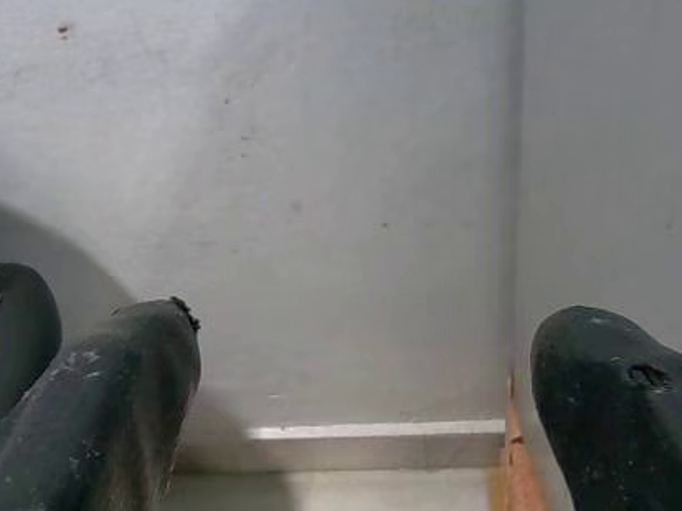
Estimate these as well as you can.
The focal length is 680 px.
What's the depth of point (235, 17) in this frame? Answer in cm. Reply in plain English.
Answer:
That's 63.6 centimetres.
how far is it point (241, 300) to point (474, 157)
Answer in cm. Reply in plain English.
Answer:
Approximately 32.3 centimetres.
what depth is point (299, 348) at
Answer in cm. Reply in plain English.
Answer:
Looks like 85.5 centimetres.
Does point (474, 157) lie farther from the camera than point (241, 300)?
Answer:
no
